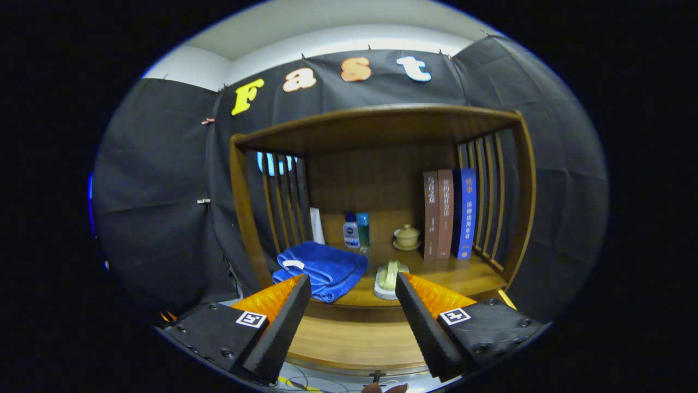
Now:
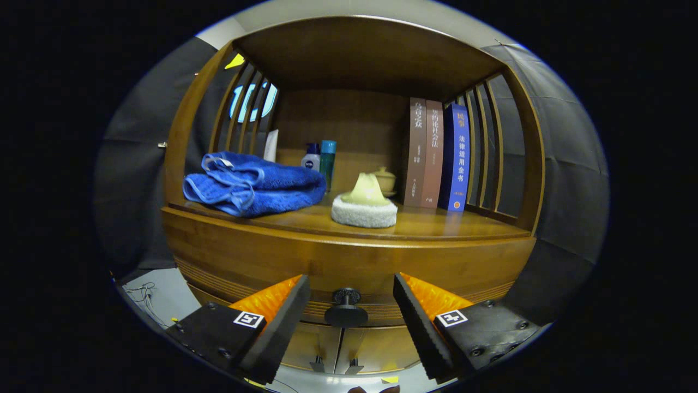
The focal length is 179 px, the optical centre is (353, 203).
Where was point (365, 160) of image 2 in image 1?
[392, 216]
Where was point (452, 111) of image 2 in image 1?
[462, 177]
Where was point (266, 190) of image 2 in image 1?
[334, 285]
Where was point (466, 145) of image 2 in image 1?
[473, 207]
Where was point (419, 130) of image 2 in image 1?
[433, 204]
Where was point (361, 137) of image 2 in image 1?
[387, 196]
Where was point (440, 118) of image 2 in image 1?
[450, 187]
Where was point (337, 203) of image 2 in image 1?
[377, 288]
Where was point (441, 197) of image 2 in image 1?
[453, 248]
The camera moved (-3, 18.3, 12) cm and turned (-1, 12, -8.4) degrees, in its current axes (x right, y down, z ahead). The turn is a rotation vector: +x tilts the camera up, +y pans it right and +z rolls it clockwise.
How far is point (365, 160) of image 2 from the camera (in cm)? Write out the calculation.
In image 1: (392, 216)
Lens distortion: too large to triangulate
Depth by eye ≈ 48.1 cm
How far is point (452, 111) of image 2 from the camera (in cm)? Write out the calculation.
In image 1: (462, 177)
Lens distortion: too large to triangulate
Depth by eye ≈ 28.6 cm
